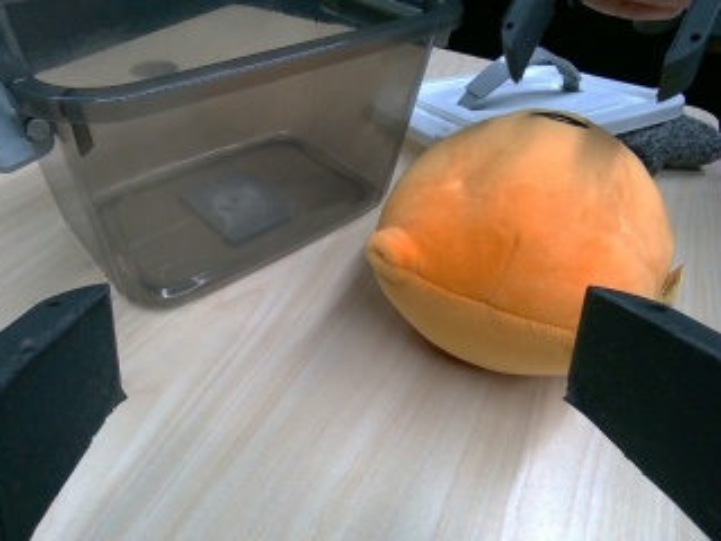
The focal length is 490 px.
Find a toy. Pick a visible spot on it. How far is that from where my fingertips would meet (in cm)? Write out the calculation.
Where the fingertips would meet: pixel (341, 303), depth ~ 11.4 cm
Toy: pixel (526, 246), depth ~ 18.5 cm
Ahead = object depth - fingertip depth = 18.5 - 11.4 = 7.1 cm
Right of the fingertips ~ 7.6 cm
Down from the fingertips ~ -1.6 cm
Straight-line distance = sqrt(ahead**2 + right**2 + down**2) = sqrt(7.1**2 + 7.6**2 + (-1.6)**2) = 10.5 cm
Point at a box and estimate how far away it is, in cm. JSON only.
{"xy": [215, 145], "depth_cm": 21.7}
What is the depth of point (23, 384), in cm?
6.2
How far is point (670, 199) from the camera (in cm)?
36.4
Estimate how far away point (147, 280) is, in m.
0.252
